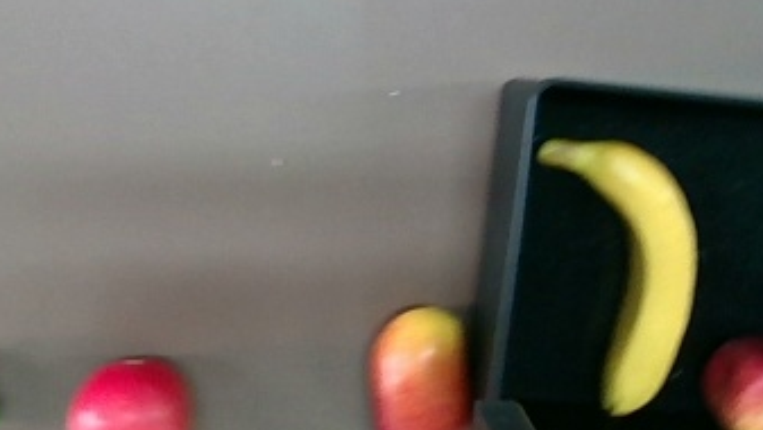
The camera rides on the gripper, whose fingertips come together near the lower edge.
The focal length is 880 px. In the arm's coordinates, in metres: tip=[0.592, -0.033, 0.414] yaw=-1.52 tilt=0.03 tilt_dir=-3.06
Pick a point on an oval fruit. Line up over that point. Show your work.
Oval fruit: pixel (419, 397)
Going straight down, the gripper lands at: (261, 111)
Error right in the image ~ 0.096 m
Error up in the image ~ -0.177 m
Image right, in the arm's axes = (cos(yaw), sin(yaw)) = (cos(-1.52), sin(-1.52)) = (0.051, -0.999)
Image up, in the arm's axes = (-sin(yaw), cos(yaw)) = (0.999, 0.051)
Move = error right * image right + error up * image up = 0.096 * (0.051, -0.999) + (-0.177) * (0.999, 0.051) = (-0.172, -0.105) m
Goal = tip + move = (0.592, -0.033) + (-0.172, -0.105) = (0.420, -0.138) m
Distance to move = sqrt((-0.172)**2 + (-0.105)**2) = 0.202 m
Already lined up (within 0.02 m)? 0.202 >= 0.02, so no
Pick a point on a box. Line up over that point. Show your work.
Box: pixel (506, 218)
Going straight down, the gripper lands at: (261, 111)
Error right in the image ~ 0.147 m
Error up in the image ~ -0.061 m
Image right, in the arm's axes = (cos(yaw), sin(yaw)) = (cos(-1.52), sin(-1.52)) = (0.051, -0.999)
Image up, in the arm's axes = (-sin(yaw), cos(yaw)) = (0.999, 0.051)
Move = error right * image right + error up * image up = 0.147 * (0.051, -0.999) + (-0.061) * (0.999, 0.051) = (-0.053, -0.150) m
Goal = tip + move = (0.592, -0.033) + (-0.053, -0.150) = (0.539, -0.183) m
Distance to move = sqrt((-0.053)**2 + (-0.150)**2) = 0.159 m
Already lined up (within 0.02 m)? 0.159 >= 0.02, so no
